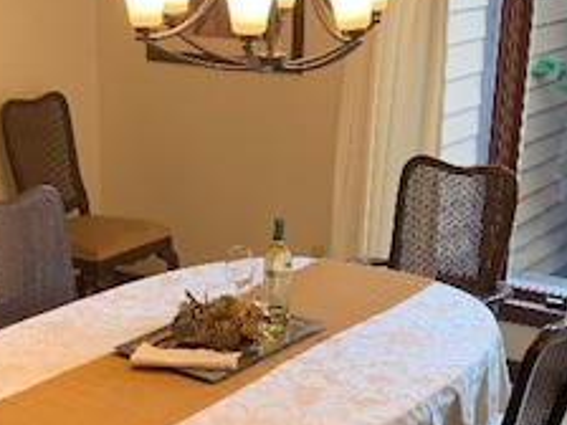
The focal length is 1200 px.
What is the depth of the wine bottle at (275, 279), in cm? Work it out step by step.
Opposite edges: (278, 217), (275, 341)
Physical size ~ 31.5 cm
Apparent size = sqrt((278 - 275)**2 + (341 - 217)**2) = 124 px
Depth = focal length * physical size / apparent size = 1200 * 31.5 / 124 = 304.8 cm
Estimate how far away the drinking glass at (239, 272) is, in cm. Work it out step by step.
Opposite edges: (240, 244), (240, 294)
Physical size ~ 14.2 cm
Apparent size = 294 - 244 = 50 px
Depth = focal length * physical size / apparent size = 1200 * 14.2 / 50 = 340.8 cm
